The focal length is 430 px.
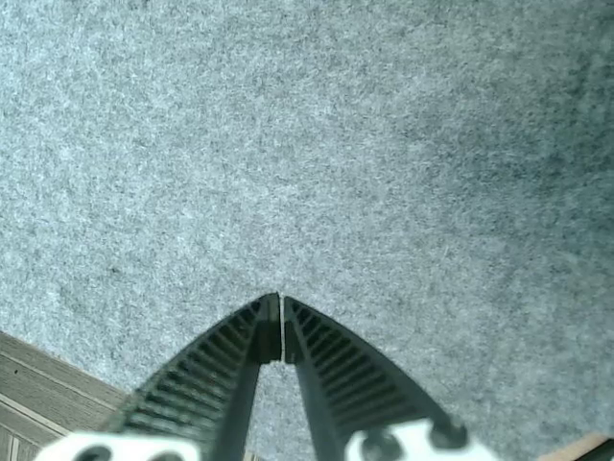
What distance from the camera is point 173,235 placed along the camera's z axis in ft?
0.847

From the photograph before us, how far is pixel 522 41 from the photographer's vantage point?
0.188m

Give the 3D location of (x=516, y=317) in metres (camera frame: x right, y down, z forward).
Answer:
(0.099, 0.040, 0.204)

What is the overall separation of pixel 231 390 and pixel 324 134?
0.155 metres

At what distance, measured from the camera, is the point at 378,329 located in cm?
22.6

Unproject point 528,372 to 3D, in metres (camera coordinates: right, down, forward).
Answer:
(0.105, 0.066, 0.205)

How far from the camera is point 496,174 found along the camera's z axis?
198 mm

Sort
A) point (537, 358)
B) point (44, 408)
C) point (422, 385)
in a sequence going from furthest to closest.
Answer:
point (44, 408) > point (422, 385) > point (537, 358)

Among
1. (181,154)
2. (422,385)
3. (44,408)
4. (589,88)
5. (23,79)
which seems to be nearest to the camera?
(589,88)

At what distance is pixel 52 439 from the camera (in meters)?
1.336

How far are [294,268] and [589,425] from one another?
157 millimetres

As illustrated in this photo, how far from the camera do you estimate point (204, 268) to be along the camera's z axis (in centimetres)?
25.4

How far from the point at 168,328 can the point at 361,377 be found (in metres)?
0.200

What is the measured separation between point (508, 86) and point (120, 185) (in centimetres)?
21.8

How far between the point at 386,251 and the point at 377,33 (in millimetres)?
105

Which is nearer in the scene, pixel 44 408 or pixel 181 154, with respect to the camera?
pixel 181 154

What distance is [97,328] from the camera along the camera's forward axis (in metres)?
0.284

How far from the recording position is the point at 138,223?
264 mm

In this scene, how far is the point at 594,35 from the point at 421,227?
10.7 cm

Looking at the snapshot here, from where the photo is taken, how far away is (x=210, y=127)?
0.240 metres

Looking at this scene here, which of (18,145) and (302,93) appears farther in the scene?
(18,145)

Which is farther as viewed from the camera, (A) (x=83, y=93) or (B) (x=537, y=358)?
(A) (x=83, y=93)

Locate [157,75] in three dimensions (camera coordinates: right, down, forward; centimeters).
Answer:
(-8.4, -8.8, 24.6)
